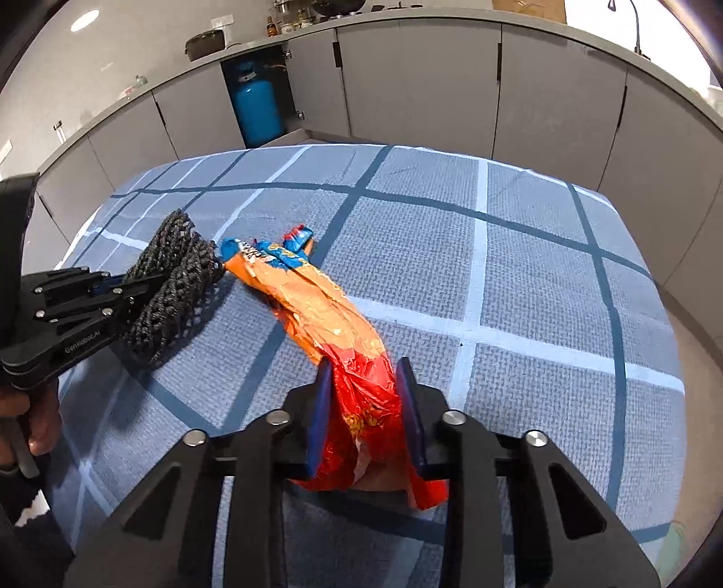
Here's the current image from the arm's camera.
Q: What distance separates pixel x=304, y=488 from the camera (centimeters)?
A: 10.1 centimeters
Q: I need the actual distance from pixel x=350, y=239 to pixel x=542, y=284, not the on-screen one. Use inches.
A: 5.3 inches
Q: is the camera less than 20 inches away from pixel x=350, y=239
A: yes
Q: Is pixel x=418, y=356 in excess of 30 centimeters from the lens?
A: no
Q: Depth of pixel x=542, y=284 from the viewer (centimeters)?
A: 15.5 centimeters
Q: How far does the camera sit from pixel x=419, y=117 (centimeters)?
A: 100.1 centimeters
